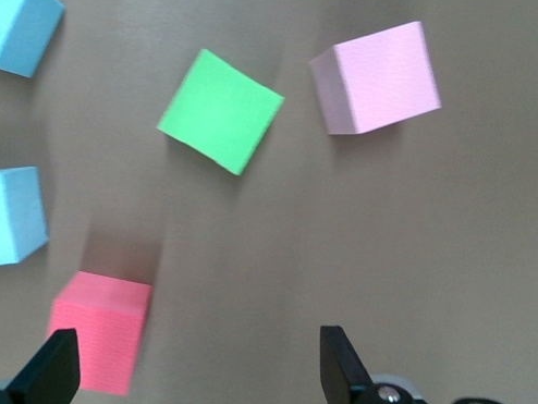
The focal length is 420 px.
[request] For someone standing across from the camera and looking straight back at it, is the green block seen at (220, 113) to the right or left of the purple block seen at (375, 82)?
[reply] right
[request] Which side, right or left, should the arm veer to avoid clipping the red block seen at (105, 307)?
[reply] right
[request] Would choosing the purple block seen at (375, 82) be an error if the request was for whichever of the purple block seen at (375, 82) and the red block seen at (105, 307) is further left in the image?
[reply] yes
